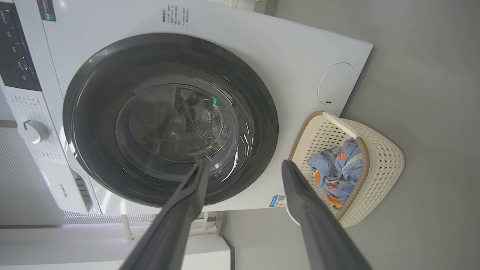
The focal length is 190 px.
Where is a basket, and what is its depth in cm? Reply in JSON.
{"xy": [325, 130], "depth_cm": 51.0}
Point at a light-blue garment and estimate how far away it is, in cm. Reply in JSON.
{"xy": [349, 162], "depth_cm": 40.8}
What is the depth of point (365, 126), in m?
0.438
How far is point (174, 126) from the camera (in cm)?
49.3
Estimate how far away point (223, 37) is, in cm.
36.5
